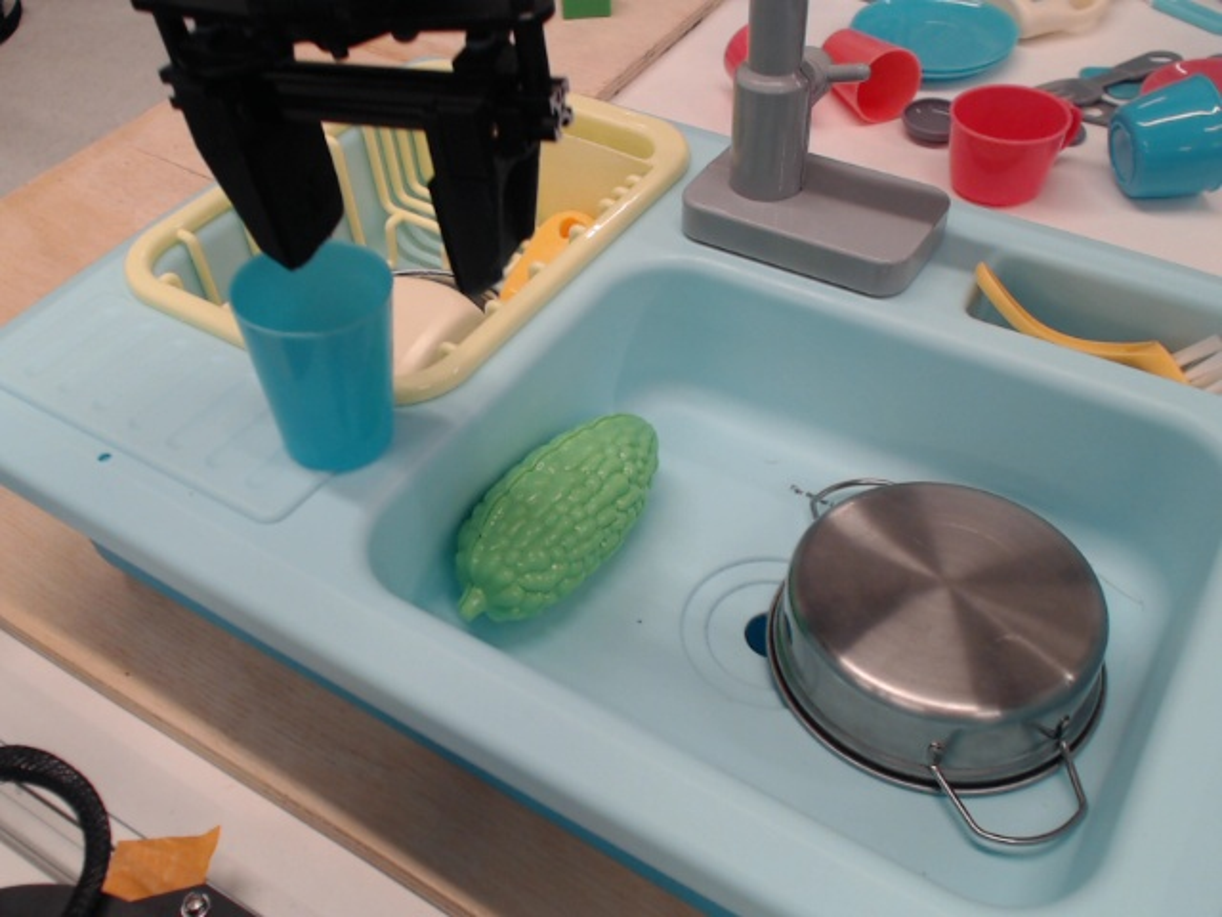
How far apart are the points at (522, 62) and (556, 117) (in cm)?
1.4
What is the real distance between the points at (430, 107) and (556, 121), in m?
0.026
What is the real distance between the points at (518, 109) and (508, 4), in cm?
2.1
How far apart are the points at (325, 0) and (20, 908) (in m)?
0.210
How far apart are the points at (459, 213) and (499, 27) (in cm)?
4.3
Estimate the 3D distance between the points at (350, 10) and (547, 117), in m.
0.044
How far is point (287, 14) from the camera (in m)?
0.237
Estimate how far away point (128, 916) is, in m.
0.260
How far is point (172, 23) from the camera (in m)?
0.263
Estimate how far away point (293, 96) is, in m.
0.260
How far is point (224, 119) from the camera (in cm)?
26.0
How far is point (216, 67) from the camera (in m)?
0.259
